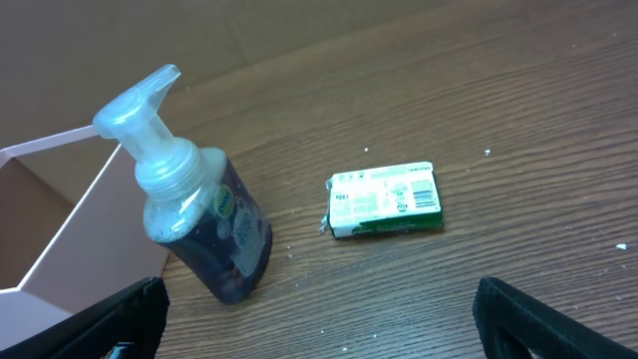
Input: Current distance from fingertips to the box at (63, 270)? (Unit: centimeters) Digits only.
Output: 19.7
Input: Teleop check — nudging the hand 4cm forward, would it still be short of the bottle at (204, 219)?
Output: yep
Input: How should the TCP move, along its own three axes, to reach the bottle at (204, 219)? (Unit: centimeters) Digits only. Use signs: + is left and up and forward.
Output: 7.2, -3.9, 10.5
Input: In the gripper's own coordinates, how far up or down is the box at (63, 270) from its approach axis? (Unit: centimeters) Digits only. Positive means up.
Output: -6.8
